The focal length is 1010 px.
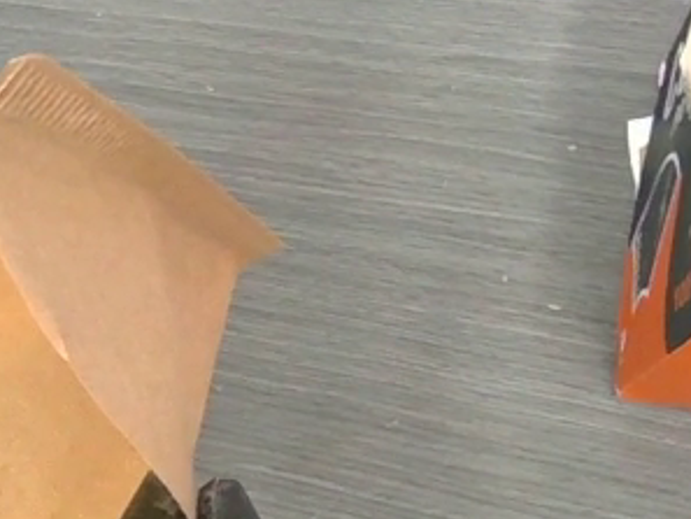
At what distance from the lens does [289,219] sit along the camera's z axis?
16.89 inches

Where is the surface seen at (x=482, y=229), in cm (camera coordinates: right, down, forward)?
(5.3, -1.1, 41.5)

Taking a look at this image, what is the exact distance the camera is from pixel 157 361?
13.6 cm

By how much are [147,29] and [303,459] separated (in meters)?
0.209

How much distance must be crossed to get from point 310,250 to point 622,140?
0.129m

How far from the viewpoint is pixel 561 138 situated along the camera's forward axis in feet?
1.376

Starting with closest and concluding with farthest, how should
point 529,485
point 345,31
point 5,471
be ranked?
point 5,471 → point 529,485 → point 345,31

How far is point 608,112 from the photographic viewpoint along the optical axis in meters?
0.419

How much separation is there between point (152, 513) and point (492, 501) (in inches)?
11.18

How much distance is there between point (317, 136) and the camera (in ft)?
1.435

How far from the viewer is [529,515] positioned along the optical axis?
38.2 cm

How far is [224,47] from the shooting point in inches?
17.94

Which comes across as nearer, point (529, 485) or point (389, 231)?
point (529, 485)

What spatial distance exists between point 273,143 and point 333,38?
0.052m

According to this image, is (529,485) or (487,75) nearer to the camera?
(529,485)

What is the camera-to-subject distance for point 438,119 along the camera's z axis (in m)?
0.430

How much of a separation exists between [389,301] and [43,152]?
292 mm

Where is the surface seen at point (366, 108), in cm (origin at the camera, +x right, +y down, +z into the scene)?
(0.7, -6.2, 43.7)

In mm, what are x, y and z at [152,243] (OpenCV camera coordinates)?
(-28, -2, 144)

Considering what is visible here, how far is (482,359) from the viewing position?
1.316 feet

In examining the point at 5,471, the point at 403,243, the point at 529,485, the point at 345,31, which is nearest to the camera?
the point at 5,471

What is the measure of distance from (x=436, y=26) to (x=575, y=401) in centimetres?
16.6

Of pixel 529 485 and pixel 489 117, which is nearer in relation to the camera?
pixel 529 485
